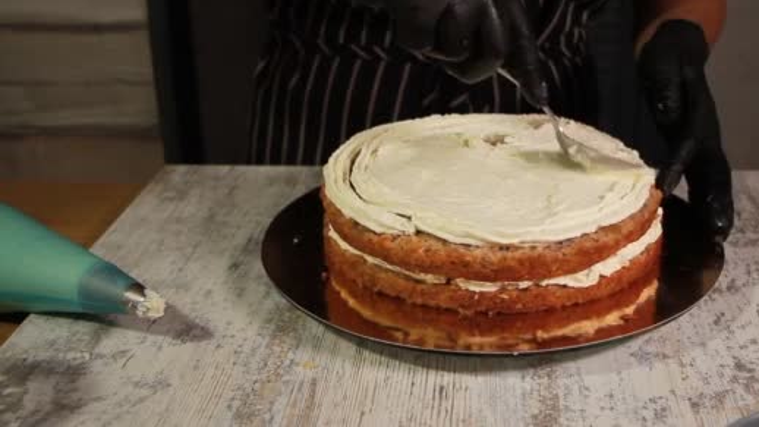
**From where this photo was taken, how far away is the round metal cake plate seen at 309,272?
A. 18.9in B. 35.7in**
B.

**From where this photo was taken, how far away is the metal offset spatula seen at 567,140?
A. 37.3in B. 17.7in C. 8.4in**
A.

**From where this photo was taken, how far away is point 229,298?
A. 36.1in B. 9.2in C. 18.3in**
A.

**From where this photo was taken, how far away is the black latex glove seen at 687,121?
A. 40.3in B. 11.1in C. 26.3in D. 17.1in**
A.

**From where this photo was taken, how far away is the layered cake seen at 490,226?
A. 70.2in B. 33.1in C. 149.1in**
B.

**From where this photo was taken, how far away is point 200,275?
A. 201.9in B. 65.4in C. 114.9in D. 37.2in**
D.

